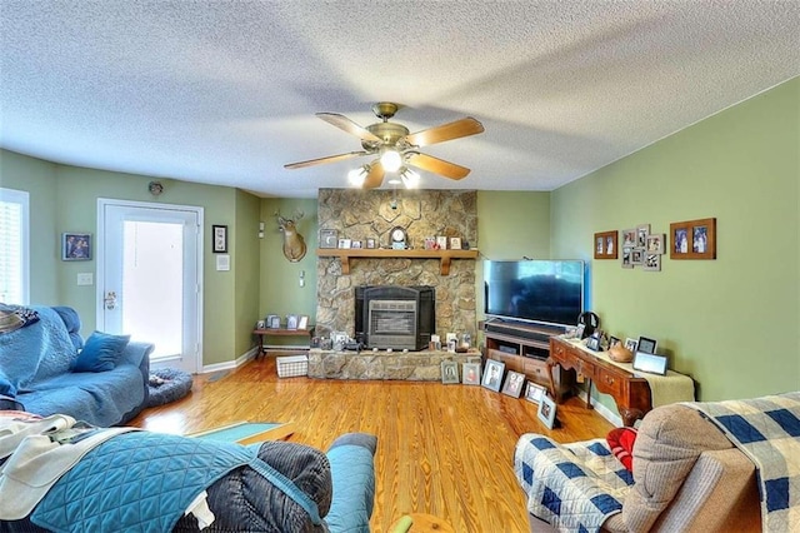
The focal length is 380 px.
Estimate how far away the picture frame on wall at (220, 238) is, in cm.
477.0
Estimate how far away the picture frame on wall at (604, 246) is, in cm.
358.9
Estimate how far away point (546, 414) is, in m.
3.33
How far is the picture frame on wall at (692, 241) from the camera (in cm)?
251.8
